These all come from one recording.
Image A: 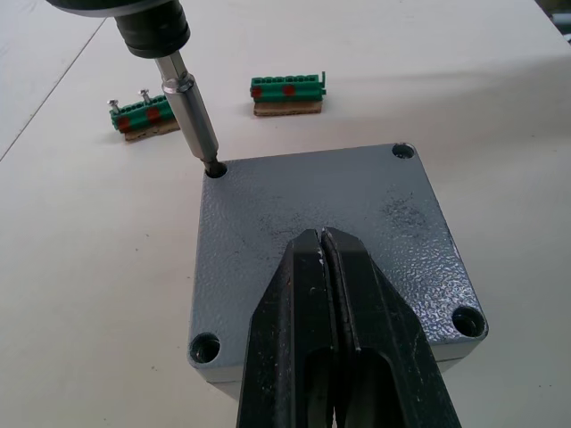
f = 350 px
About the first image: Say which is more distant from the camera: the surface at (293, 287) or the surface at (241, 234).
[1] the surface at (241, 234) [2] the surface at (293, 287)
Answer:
1
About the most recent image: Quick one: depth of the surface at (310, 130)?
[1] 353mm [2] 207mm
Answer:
2
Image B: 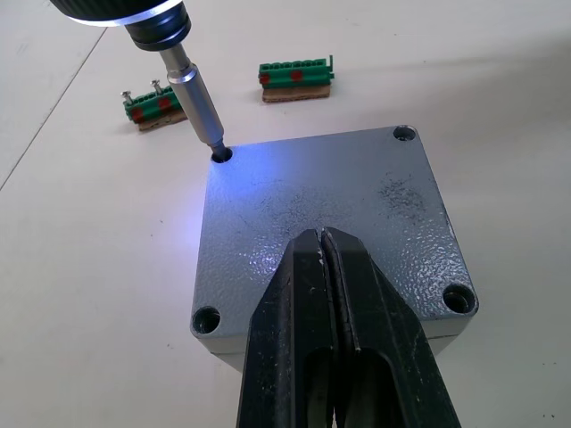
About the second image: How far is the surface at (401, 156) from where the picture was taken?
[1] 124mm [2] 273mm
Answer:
1
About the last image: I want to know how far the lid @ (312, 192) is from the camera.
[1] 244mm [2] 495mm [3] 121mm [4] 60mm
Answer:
3
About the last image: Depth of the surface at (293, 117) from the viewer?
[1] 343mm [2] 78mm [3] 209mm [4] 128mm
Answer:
3
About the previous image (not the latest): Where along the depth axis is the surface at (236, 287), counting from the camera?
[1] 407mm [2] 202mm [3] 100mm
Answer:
3
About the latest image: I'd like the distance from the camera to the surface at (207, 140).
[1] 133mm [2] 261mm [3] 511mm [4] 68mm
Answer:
1
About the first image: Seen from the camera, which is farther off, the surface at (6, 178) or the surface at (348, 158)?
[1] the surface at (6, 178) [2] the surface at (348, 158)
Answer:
1
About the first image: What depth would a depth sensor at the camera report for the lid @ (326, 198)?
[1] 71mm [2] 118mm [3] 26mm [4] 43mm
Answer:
2
